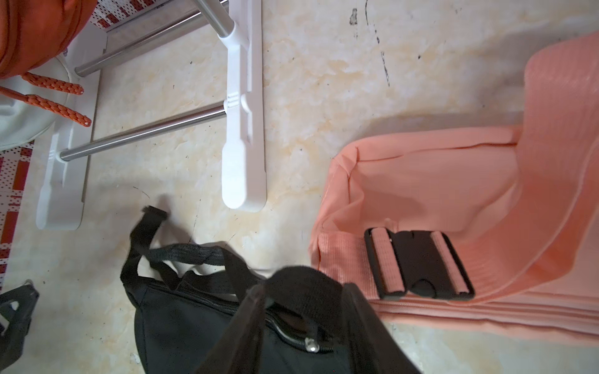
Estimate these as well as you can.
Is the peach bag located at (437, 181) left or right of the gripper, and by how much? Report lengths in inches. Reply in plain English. Measured left/right from the fingertips, the peach bag located at (437, 181) sits 4.7 in right.
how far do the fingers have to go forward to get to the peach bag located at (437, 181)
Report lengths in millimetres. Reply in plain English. Ignoring sideways offset, the peach bag located at (437, 181) is ahead of the fingertips along the gripper's axis by 105 mm.
